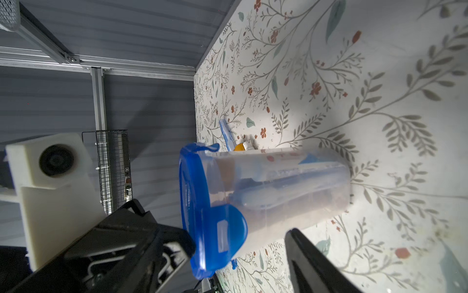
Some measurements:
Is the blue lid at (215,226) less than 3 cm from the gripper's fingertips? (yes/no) yes
